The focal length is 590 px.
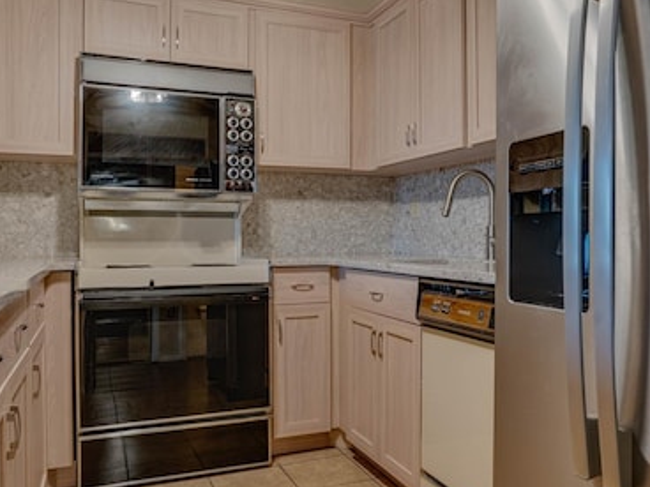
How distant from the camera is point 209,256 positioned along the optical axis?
2.96m

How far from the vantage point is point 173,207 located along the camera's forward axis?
289 cm

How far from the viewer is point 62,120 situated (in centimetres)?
273

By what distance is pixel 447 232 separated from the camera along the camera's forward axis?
2973 mm

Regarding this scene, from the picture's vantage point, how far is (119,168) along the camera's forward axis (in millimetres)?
2610

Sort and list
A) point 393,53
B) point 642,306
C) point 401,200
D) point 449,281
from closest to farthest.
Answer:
point 642,306
point 449,281
point 393,53
point 401,200

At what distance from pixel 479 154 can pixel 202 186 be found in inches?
49.5

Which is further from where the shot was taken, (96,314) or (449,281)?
(96,314)

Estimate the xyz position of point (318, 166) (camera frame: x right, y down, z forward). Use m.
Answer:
(-0.03, -0.41, 3.12)

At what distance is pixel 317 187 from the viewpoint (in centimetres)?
343

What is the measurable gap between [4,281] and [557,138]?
4.33 ft

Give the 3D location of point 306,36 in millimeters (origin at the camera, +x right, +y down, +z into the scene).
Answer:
(-92, -1086, 3065)

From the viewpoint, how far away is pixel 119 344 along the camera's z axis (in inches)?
97.6

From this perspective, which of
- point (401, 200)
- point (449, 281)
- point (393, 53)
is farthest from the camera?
point (401, 200)

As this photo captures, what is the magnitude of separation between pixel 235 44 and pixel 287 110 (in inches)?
15.8

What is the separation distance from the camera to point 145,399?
8.31ft

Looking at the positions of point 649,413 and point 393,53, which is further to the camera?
point 393,53

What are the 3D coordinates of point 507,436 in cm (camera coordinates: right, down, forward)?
(39, 41, 122)

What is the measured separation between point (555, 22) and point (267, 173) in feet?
7.96

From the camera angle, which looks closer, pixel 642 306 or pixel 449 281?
pixel 642 306

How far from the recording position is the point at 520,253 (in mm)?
1201

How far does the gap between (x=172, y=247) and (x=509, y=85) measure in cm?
208

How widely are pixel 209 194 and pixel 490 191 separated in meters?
1.28
